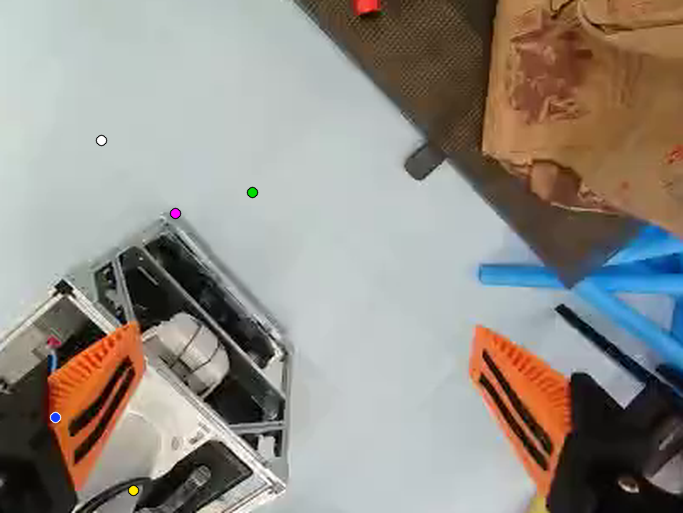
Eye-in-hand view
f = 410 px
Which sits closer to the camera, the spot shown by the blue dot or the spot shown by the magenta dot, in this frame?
That's the spot shown by the blue dot.
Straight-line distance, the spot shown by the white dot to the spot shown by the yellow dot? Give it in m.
0.880 metres or so.
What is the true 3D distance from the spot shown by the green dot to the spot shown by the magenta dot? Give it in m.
That's roughly 0.229 metres.
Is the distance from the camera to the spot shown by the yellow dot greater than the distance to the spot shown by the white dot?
no
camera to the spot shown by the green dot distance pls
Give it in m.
1.132 metres.
